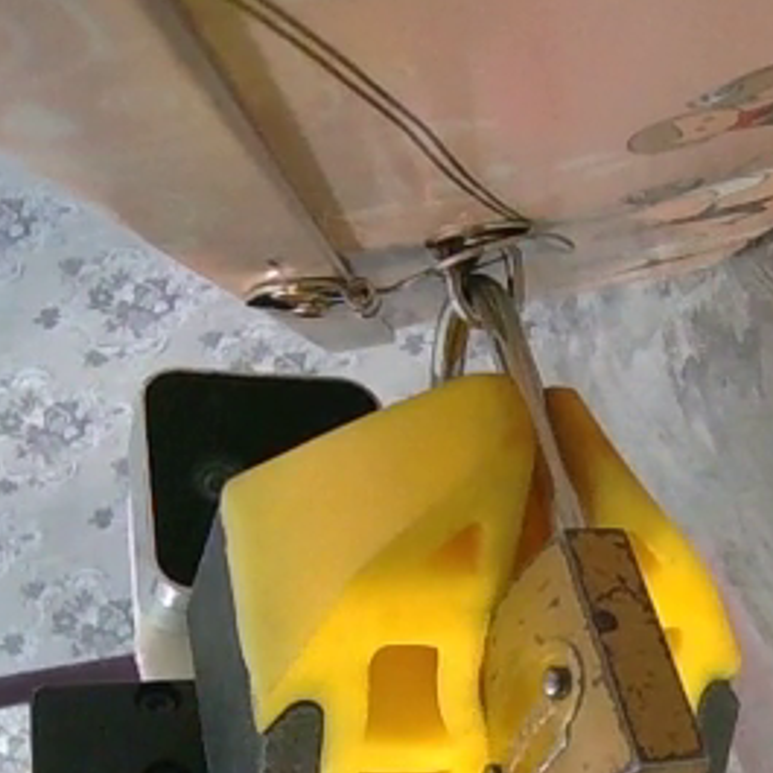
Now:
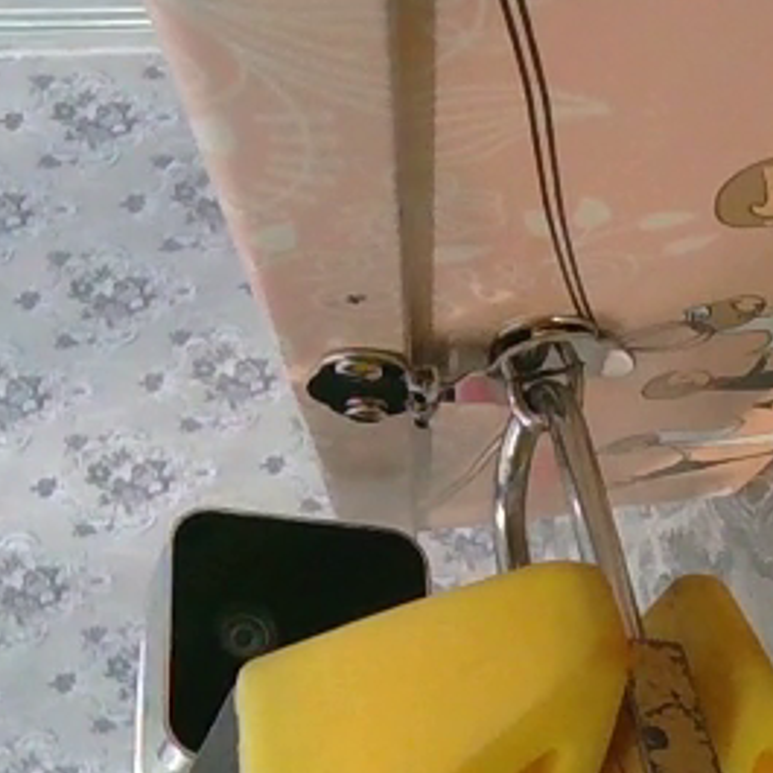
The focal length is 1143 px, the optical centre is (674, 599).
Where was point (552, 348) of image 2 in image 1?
moved
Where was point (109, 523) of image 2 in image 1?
[120, 350]
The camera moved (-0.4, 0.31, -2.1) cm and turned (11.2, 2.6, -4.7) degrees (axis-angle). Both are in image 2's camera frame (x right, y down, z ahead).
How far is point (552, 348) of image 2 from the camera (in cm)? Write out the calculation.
Same point in image 1: it moved, so can't triangulate
Depth by eye ~ 12.9 cm
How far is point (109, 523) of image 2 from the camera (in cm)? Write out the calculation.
Same point in image 1: (120, 350)
Lens distortion: small
Corrected for the turn = (120, 350) rotated by (-11.2, -2.6, 4.7) degrees = (84, 528)
Disparity in x = 84 - 109 = -25 px
Pixels from centre = 84 - 674 = -590 px
Depth = (focal length * move right - pixels from centre * move ahead) / disparity = (1143 * (-0.4) - (-590) * (-2.1)) / (-25) = (-457.2 - 1239) / (-25) = -1696.2 / (-25) = 67.8 cm
